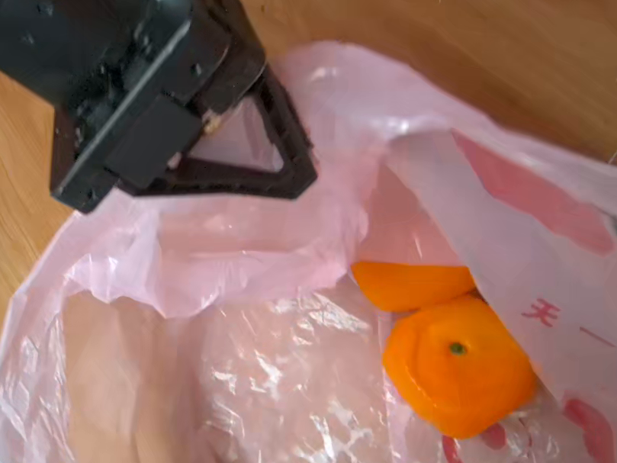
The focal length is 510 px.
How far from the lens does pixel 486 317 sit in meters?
0.333

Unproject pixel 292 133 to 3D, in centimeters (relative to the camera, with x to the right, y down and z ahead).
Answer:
(-0.8, -3.8, 22.1)

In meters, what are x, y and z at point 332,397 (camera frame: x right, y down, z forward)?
(0.011, 0.102, 0.359)

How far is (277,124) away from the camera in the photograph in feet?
0.714

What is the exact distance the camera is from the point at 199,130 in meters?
0.174

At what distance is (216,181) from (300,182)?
0.038 metres

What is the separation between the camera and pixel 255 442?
34.7cm

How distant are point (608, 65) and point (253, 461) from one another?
362 mm

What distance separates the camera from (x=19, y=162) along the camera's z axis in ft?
1.375

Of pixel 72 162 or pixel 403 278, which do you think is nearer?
pixel 72 162

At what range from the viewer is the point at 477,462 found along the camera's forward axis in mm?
350

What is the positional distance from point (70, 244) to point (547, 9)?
1.326ft

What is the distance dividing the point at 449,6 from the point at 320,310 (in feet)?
0.850

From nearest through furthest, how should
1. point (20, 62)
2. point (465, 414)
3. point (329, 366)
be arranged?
1. point (20, 62)
2. point (465, 414)
3. point (329, 366)

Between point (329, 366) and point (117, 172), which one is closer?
point (117, 172)

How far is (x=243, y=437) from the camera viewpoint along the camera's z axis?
1.143 ft

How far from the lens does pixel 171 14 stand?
5.88 inches

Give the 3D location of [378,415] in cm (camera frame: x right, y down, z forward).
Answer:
(3.9, 10.9, 35.7)

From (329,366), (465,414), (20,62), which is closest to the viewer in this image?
(20,62)

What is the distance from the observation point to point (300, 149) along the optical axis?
221 mm

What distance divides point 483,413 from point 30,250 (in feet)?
1.103

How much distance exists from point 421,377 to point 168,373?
0.163 m
